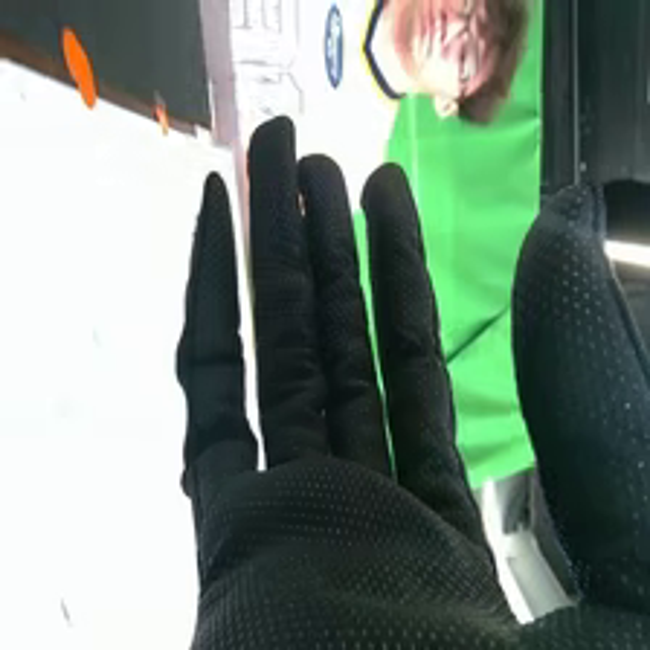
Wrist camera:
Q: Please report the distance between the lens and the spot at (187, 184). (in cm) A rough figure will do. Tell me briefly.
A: In camera coordinates, the spot at (187, 184) has a depth of 28 cm.
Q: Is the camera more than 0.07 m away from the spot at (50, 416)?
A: Yes
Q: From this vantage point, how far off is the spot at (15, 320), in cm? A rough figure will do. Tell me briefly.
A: Relative to the camera, the spot at (15, 320) sits at a depth of 13 cm.
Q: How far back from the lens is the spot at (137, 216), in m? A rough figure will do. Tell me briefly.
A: The depth of the spot at (137, 216) is 0.21 m.
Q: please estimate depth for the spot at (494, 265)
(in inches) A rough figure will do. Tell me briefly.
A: The spot at (494, 265) sits 54 in from the camera.
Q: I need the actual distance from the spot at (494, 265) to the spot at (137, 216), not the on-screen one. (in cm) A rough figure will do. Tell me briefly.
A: The real-world distance between the spot at (494, 265) and the spot at (137, 216) is approximately 144 cm.
